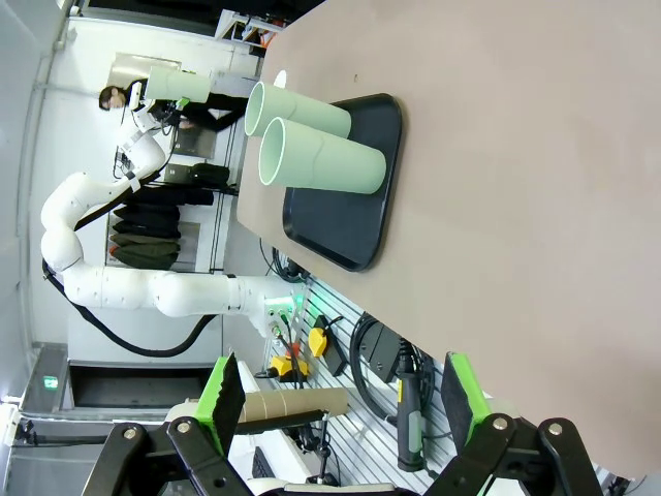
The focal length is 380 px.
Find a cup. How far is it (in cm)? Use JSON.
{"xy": [302, 155], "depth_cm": 43.2}
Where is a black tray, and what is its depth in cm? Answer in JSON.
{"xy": [338, 224], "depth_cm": 61.2}
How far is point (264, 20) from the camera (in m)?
2.684
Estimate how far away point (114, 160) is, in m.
3.546
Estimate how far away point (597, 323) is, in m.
0.252
